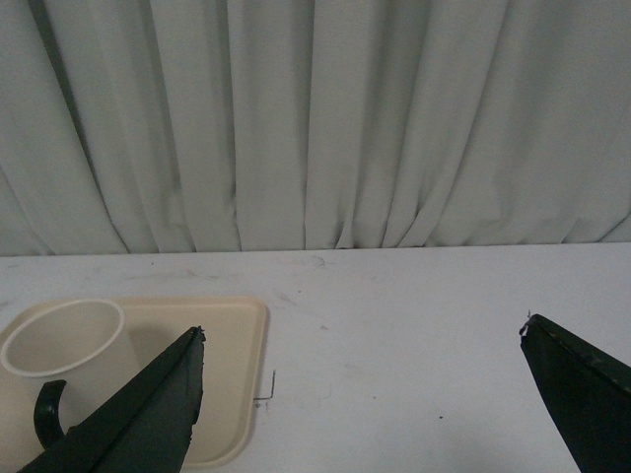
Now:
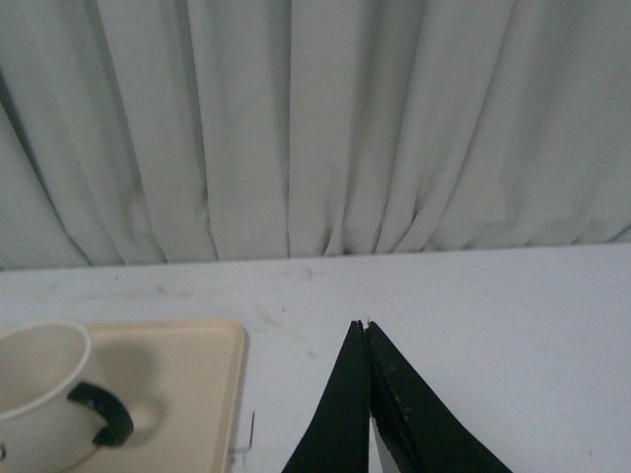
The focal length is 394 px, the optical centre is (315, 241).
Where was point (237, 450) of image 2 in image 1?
[260, 399]
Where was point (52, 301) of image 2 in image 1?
[98, 280]
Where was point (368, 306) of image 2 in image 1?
[374, 291]
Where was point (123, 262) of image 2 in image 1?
[158, 250]
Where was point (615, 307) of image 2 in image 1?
[597, 297]
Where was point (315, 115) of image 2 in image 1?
[331, 122]
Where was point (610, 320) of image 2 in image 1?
[592, 308]
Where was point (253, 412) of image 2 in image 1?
[274, 370]
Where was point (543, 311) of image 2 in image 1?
[531, 299]
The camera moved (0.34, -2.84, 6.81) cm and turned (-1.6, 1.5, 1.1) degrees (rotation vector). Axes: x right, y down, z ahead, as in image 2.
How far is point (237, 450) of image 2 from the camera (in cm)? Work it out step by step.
In image 1: (260, 399)
Lens distortion: small
Corrected for the turn = (260, 399) rotated by (1.6, -1.5, -1.1) degrees = (253, 388)
Disparity in y = 388 - 450 = -62 px
Pixels from centre = 388 - 241 = 147 px
Depth = (focal length * move down - pixels from centre * move ahead) / disparity = (394 * (-2.84) - 147 * 6.81) / (-62) = (-1118.96 - 1001.07) / (-62) = -2120.03 / (-62) = 34.2 cm
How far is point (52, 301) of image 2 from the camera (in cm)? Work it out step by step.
In image 1: (98, 280)
Lens distortion: small
Corrected for the turn = (98, 280) rotated by (1.6, -1.5, -1.1) degrees = (86, 274)
Disparity in x = 86 - 52 = 34 px
Pixels from centre = 86 - 315 = -229 px
Depth = (focal length * move right - pixels from centre * move ahead) / disparity = (394 * 0.34 - (-229) * 6.81) / 34 = (133.96 - (-1559.49)) / 34 = 1693.45 / 34 = 49.8 cm
